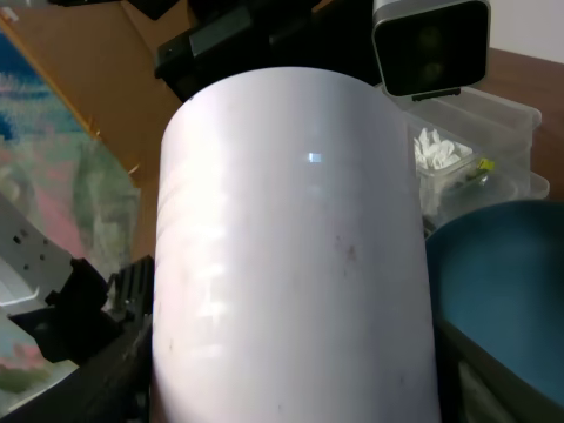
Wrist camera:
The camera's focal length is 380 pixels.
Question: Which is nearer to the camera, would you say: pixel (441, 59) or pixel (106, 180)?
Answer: The nearer one is pixel (441, 59).

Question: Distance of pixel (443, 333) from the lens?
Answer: Estimated at 9.1 centimeters.

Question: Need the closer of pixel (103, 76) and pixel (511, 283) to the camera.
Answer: It's pixel (511, 283).

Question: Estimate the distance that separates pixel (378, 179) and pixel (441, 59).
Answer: Roughly 9.8 centimeters.

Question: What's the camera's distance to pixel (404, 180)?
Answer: The depth is 8.9 centimeters.

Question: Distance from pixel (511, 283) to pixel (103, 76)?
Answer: That's roughly 95.1 centimeters.

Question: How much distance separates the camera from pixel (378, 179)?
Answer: That's 8.2 centimeters.

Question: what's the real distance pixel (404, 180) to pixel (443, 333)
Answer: That's roughly 3.8 centimeters.

